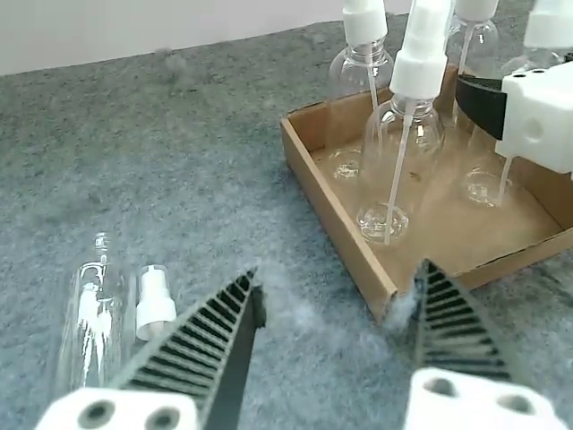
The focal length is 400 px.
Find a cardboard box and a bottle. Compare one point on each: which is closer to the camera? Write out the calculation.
Cardboard box: at (480, 244), depth ≈ 26.3 cm
Bottle: at (403, 145), depth ≈ 20.8 cm
Compare the depths: 20.8 < 26.3
Answer: bottle
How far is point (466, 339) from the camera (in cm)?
9.3
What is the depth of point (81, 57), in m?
0.413
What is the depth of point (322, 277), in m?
0.255
